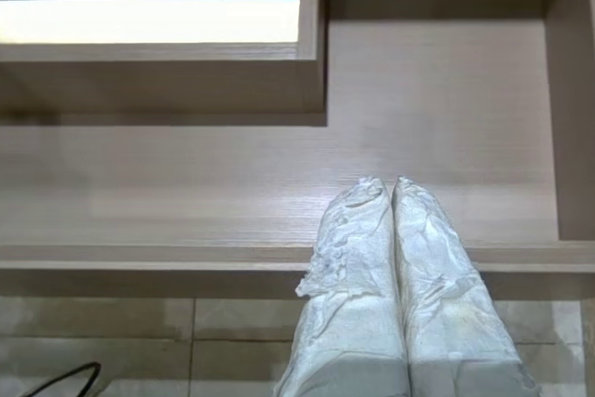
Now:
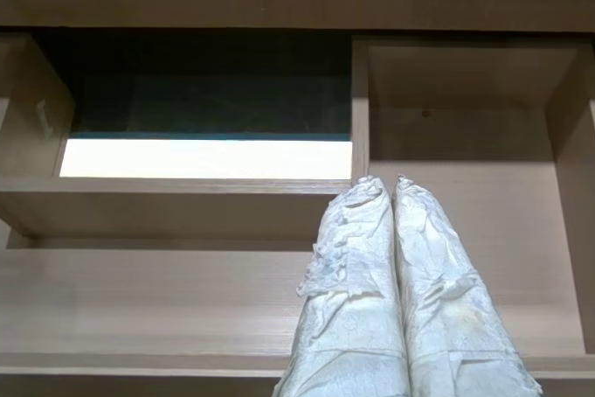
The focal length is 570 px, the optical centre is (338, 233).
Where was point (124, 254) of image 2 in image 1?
[61, 131]
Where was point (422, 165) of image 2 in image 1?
[390, 26]
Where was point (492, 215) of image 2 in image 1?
[468, 83]
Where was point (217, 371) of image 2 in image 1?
[127, 264]
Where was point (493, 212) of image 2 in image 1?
[469, 79]
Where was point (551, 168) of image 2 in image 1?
[540, 27]
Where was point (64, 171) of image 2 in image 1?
out of view
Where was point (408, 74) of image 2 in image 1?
out of view
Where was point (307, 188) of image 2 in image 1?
[247, 53]
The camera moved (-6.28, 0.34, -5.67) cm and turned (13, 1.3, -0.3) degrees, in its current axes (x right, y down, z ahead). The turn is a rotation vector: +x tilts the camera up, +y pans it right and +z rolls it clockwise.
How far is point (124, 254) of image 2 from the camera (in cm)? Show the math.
Match in image 1: (61, 131)
Lens distortion: small
Without the rotation = (61, 131) rotated by (-13, -1.3, 0.3) degrees = (49, 260)
Parallax in x = 49 - 124 = -75 px
Pixels from centre = 49 - 338 = -289 px
Depth = (focal length · move right - pixels from centre · move ahead) / parallax = (570 · (-6.28) - (-289) · (-5.67)) / (-75) = (-3579.6 - 1638.63) / (-75) = -5218.23 / (-75) = 69.6 cm
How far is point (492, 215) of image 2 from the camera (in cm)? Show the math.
Match in image 1: (468, 83)
Lens distortion: small
Without the rotation = (468, 83) rotated by (-13, -1.3, 0.3) degrees = (451, 217)
Parallax in x = 451 - 492 = -41 px
Pixels from centre = 451 - 338 = 113 px
Depth = (focal length · move right - pixels from centre · move ahead) / parallax = (570 · (-6.28) - 113 · (-5.67)) / (-41) = (-3579.6 - (-640.71)) / (-41) = -2938.89 / (-41) = 71.7 cm
